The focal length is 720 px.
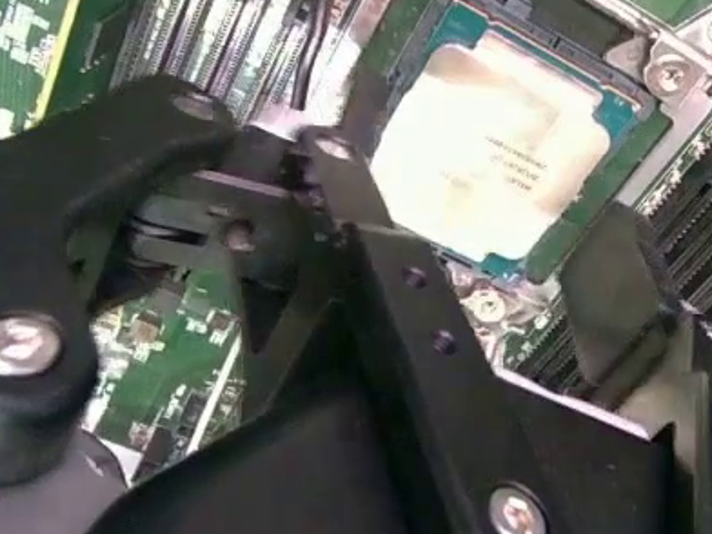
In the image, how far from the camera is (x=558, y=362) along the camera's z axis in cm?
19.1

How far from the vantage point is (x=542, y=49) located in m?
0.140

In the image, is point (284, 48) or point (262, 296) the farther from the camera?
point (284, 48)

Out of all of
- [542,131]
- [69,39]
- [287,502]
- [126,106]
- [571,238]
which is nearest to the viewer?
[287,502]

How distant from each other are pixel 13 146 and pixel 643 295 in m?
0.096

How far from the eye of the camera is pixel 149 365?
21.3cm

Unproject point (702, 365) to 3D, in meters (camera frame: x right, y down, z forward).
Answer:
(0.051, 0.015, 0.102)

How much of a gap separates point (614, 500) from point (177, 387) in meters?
0.160

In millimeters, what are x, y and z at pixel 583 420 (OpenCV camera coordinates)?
(28, 19, 87)

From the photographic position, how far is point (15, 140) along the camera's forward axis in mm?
84

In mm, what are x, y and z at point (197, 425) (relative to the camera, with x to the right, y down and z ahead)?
(-46, 47, 224)

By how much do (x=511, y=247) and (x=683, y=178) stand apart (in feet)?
0.141

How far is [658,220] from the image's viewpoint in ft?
0.534

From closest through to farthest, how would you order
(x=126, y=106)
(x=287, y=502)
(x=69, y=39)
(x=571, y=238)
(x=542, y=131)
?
(x=287, y=502), (x=126, y=106), (x=69, y=39), (x=542, y=131), (x=571, y=238)

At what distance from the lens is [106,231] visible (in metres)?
0.084

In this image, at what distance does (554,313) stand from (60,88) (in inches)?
4.86

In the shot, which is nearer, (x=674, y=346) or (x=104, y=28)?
(x=674, y=346)

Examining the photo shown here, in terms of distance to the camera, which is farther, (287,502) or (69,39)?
(69,39)

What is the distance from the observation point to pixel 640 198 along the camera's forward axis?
0.161 meters

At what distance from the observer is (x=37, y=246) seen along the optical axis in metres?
0.072

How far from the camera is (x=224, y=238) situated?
102 millimetres

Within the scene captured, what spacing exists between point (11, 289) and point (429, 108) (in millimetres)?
98

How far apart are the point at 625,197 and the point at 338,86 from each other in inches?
2.75
